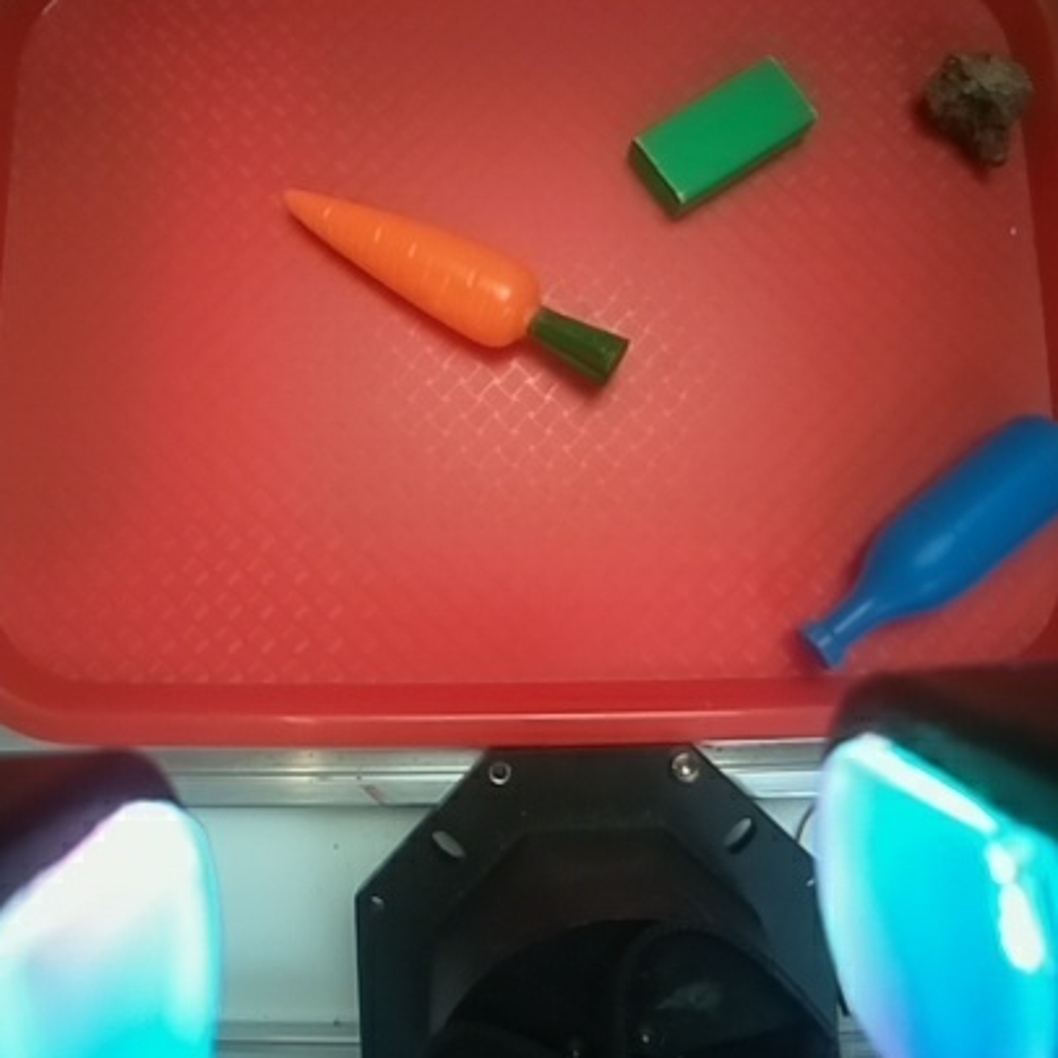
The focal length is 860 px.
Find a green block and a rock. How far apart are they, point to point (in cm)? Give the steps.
Green block: pixel (720, 136), depth ≈ 29.4 cm
Rock: pixel (981, 102), depth ≈ 28.6 cm
Offset across the image ≈ 9.0 cm
Depth offset = 29.4 - 28.6 = 0.8 cm
Straight-line distance = √(offset across the image² + depth offset²) = √(9.0² + 0.8²) = 9.0 cm
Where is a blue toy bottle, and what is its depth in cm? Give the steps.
Position in the image: (955, 535)
Edges: (910, 500), (979, 585)
Apparent span = √((979 - 910)² + (585 - 500)²) = 109 px
Physical span ≈ 3.5 cm
Distance = focal length × physical span / apparent span = 860 × 3.5 / 109 = 27.6 cm
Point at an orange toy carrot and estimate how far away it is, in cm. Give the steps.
Position in the image: (446, 282)
Edges: (284, 195), (620, 363)
Apparent span = √((620 - 284)² + (363 - 195)²) = 376 px
Physical span ≈ 13.1 cm
Distance = focal length × physical span / apparent span = 860 × 13.1 / 376 = 30.0 cm
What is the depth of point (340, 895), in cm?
28.7
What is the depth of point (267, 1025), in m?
0.283
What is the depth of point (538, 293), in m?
0.284
